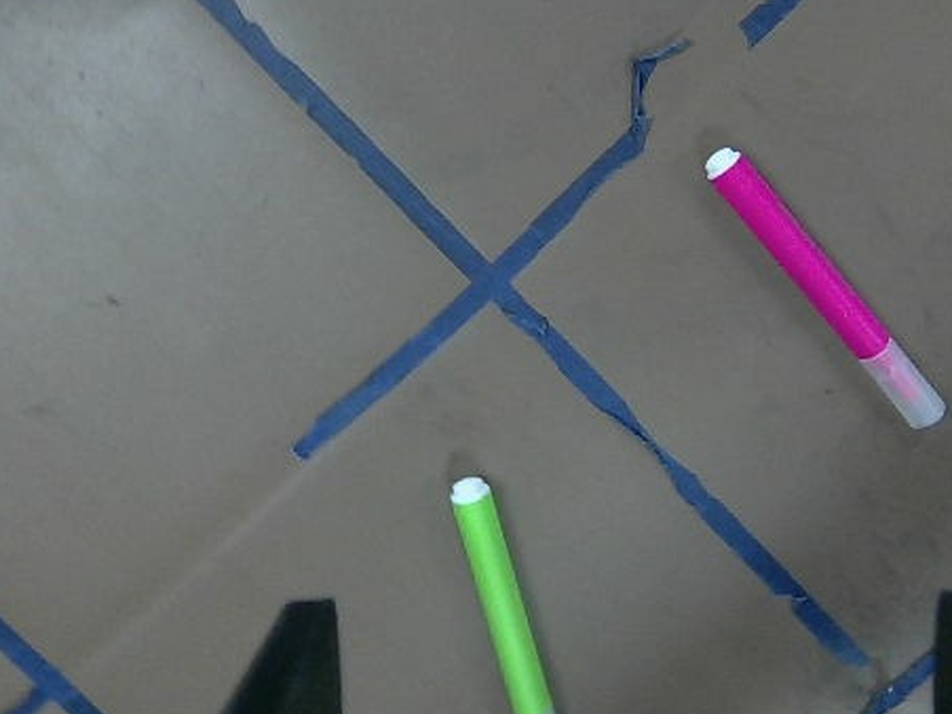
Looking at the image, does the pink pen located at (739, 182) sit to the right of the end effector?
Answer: yes
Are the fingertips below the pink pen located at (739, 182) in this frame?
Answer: yes
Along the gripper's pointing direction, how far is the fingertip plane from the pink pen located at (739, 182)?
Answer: 21.3 centimeters
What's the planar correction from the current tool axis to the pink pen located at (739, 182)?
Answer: 5.5 centimeters right; 7.0 centimeters up
